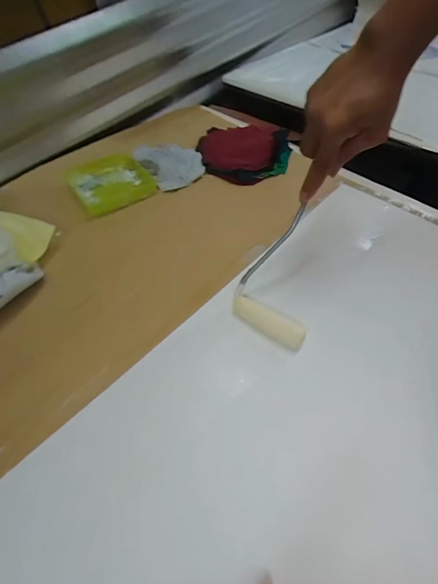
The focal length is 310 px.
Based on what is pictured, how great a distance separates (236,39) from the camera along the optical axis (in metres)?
0.82

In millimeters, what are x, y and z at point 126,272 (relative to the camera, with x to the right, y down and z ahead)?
(-137, -29, 455)

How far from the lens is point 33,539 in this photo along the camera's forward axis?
27.5cm

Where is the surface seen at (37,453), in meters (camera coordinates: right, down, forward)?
(-0.184, 0.163, 0.311)

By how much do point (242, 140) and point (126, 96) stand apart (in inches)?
11.09

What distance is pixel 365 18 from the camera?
43.17 inches

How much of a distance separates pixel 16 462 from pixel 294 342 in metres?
0.33

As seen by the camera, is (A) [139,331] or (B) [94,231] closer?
(A) [139,331]

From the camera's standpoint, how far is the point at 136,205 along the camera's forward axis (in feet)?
1.74

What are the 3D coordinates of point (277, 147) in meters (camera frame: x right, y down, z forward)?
(0.118, -0.292, 0.618)

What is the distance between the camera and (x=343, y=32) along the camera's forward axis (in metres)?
1.06

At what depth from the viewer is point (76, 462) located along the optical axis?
1.038 feet

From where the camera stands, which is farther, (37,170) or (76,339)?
(37,170)

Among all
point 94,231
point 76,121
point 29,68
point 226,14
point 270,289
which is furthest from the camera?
point 226,14

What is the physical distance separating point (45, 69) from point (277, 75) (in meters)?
0.56

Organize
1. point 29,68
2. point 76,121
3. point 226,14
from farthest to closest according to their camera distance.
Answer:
point 226,14 > point 76,121 > point 29,68

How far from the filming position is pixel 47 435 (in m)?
0.32

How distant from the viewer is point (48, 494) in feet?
0.97

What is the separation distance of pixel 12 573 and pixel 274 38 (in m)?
1.25

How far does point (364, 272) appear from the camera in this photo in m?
0.50

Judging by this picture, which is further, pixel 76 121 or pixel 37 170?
pixel 76 121

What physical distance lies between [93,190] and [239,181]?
0.27 m

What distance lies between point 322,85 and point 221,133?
407 mm
